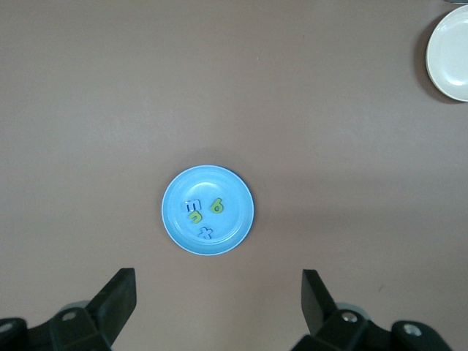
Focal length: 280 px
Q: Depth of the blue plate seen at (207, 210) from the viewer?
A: 63.4 cm.
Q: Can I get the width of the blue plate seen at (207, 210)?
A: 19.8 cm.
